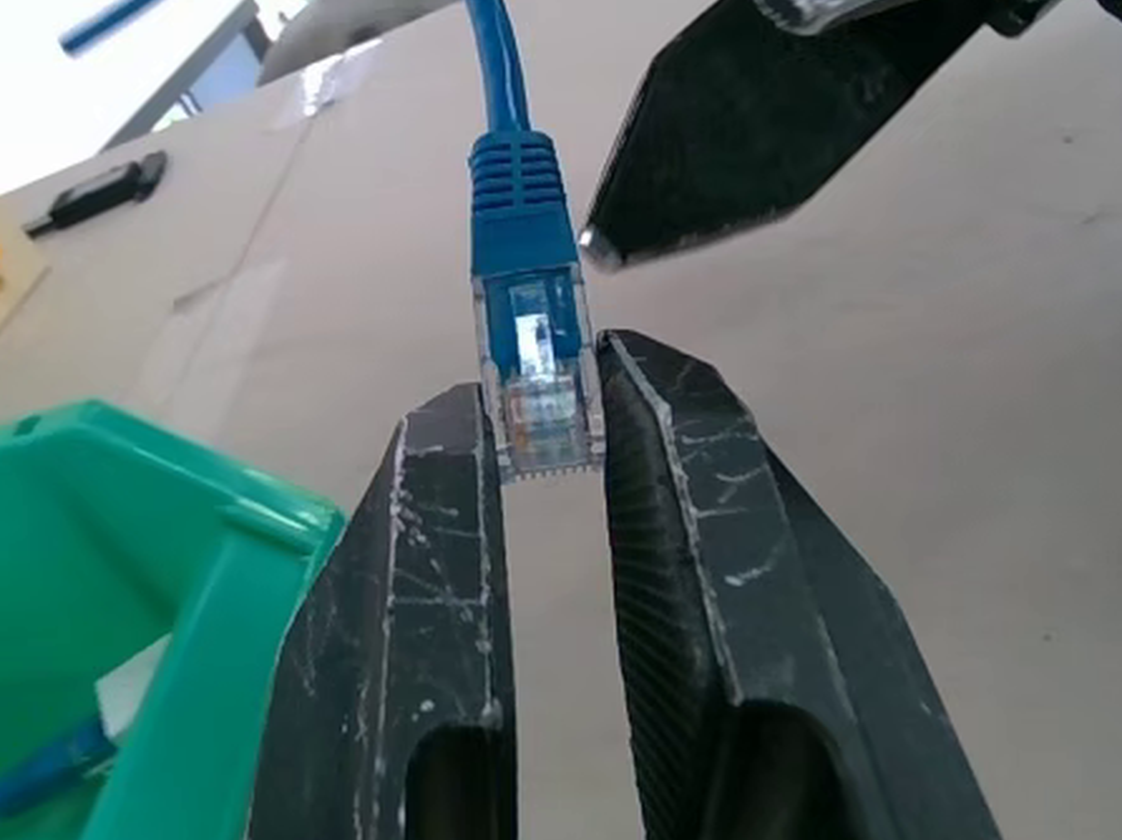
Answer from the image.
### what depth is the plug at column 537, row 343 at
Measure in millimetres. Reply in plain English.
The camera is separated from the plug at column 537, row 343 by 103 mm.

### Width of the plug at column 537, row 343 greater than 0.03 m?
No.

